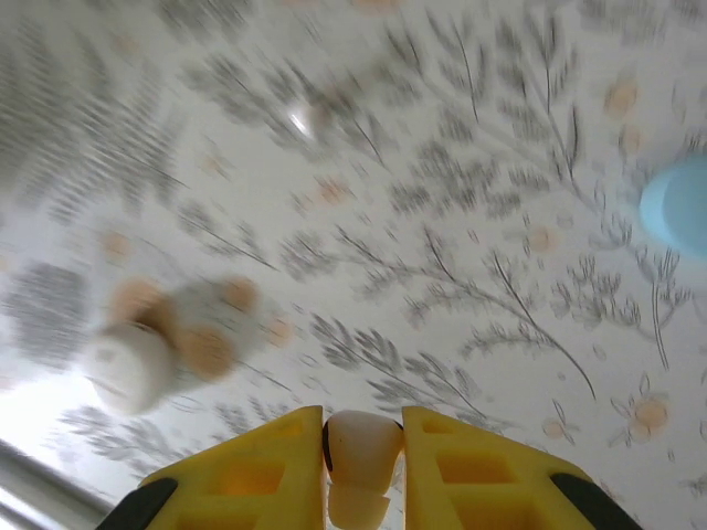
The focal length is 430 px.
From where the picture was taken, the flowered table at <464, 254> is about 19.9 cm away.
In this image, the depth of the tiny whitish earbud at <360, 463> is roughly 8.6 cm.
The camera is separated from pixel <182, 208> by 21.9 cm.
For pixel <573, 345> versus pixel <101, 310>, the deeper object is pixel <101, 310>.
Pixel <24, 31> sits 22.3 cm from the camera.
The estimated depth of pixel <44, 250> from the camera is 23.6 cm.
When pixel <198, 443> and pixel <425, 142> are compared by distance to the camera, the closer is pixel <425, 142>.
